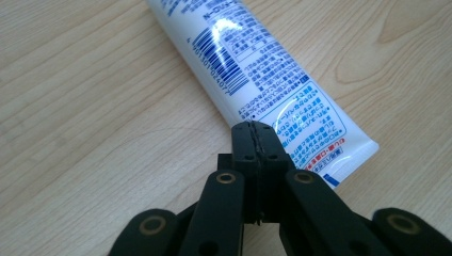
Question: Is a gripper opening of 2.3 cm wide enough to fit around the barcode? Yes or no?
Answer: Yes.

Question: Relative to the barcode located at [216, 59], where is the white toothpaste tube located at [261, 89] along the camera's left/right, up/down and forward/back axes? Report lengths in centimeters.
Answer: right by 2.1, down by 1.5, back by 0.3

